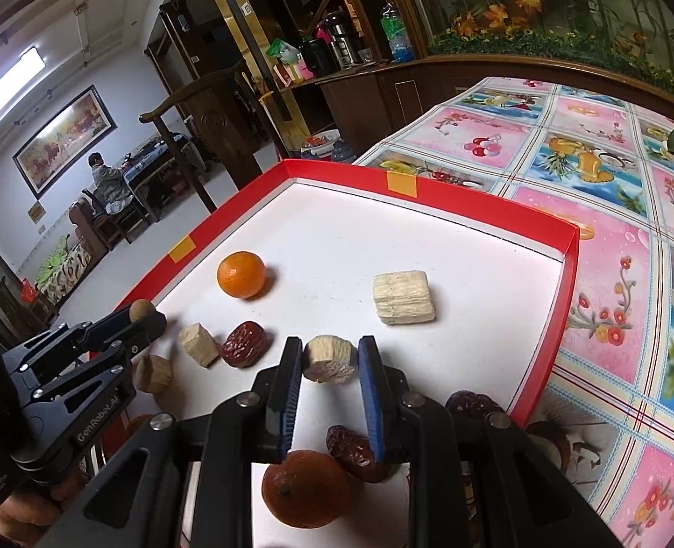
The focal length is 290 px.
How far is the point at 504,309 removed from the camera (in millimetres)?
126

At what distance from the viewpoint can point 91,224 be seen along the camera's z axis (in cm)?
281.3

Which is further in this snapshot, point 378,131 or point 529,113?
point 378,131

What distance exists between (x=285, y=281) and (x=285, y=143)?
216.0 cm

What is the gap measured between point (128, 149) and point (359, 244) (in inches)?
196.92

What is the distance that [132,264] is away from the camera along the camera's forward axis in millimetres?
2427

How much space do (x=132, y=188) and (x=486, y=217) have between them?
12.052 feet

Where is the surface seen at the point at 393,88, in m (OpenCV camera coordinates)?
(0.275, -0.872, 1.133)

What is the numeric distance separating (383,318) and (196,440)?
97mm

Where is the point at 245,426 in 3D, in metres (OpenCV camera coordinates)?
(-0.023, 0.040, 0.065)

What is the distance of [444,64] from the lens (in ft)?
3.10

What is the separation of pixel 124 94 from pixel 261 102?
3643 millimetres

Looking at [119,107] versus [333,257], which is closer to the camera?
[333,257]

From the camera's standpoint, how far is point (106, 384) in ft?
0.31

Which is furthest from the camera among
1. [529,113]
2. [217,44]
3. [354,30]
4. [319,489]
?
[217,44]

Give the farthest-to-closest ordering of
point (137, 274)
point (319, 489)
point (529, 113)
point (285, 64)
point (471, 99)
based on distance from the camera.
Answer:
point (137, 274) → point (285, 64) → point (471, 99) → point (529, 113) → point (319, 489)

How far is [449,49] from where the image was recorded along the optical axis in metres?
0.91

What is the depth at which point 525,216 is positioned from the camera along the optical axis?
0.442 feet

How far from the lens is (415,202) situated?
0.631ft

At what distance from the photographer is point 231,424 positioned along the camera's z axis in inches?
2.49

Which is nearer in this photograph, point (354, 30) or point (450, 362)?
point (450, 362)

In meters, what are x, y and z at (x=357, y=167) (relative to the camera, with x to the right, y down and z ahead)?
(0.016, -0.082, 0.210)

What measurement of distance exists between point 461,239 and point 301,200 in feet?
0.48
